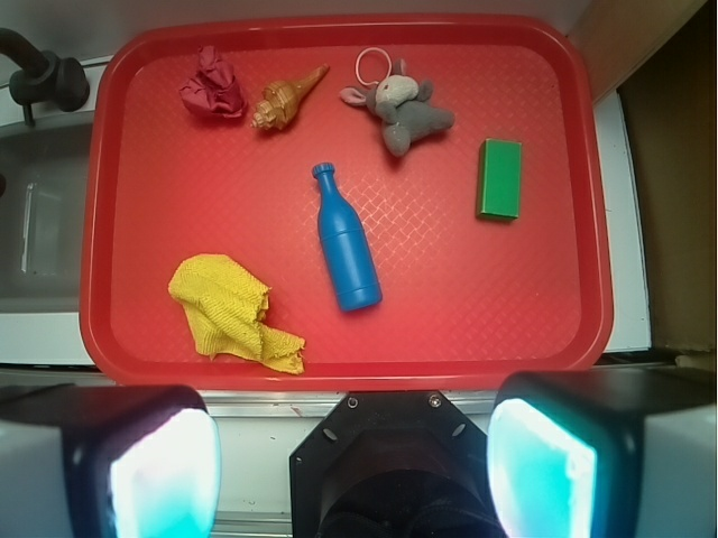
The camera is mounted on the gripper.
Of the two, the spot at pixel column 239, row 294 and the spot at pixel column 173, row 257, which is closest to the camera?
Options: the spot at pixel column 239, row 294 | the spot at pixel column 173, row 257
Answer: the spot at pixel column 239, row 294
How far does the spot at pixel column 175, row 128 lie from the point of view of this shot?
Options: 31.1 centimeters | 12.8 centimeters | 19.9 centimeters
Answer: 31.1 centimeters
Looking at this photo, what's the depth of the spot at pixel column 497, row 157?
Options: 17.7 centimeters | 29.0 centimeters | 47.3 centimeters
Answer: 29.0 centimeters
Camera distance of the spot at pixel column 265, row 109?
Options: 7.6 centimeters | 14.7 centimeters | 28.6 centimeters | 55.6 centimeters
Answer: 28.6 centimeters
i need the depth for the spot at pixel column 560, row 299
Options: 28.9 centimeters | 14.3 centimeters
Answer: 28.9 centimeters
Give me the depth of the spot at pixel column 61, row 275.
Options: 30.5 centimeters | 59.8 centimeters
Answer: 30.5 centimeters
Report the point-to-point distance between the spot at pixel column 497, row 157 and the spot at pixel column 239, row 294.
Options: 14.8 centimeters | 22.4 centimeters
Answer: 22.4 centimeters
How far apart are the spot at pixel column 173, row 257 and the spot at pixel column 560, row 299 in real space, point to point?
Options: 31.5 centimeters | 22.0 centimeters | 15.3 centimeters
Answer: 31.5 centimeters
